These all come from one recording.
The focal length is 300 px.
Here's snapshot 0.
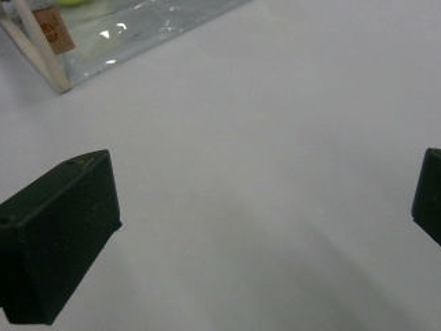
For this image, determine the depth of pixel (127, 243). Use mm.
154

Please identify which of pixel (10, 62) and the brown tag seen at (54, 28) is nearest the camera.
brown tag seen at (54, 28)

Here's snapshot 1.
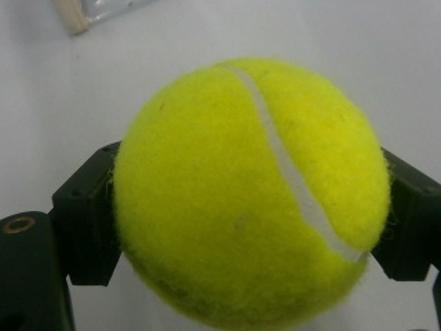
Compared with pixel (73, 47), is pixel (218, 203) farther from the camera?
No.

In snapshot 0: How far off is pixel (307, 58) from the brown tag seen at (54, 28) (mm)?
192

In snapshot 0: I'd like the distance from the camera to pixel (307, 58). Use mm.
226

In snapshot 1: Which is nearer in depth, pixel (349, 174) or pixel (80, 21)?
pixel (349, 174)

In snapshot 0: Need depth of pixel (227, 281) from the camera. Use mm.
132

